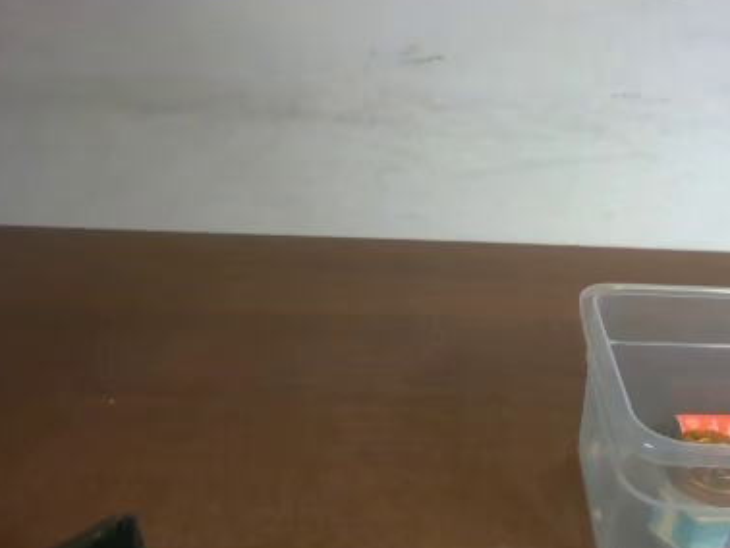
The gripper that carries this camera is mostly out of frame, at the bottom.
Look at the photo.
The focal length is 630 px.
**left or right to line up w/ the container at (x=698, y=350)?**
Pretty sure it's right.

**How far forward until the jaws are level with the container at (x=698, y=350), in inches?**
About 9.3 in, forward only.

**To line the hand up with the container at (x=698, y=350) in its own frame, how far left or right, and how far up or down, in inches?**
You'd move 5.3 in to the right and 3.7 in down.

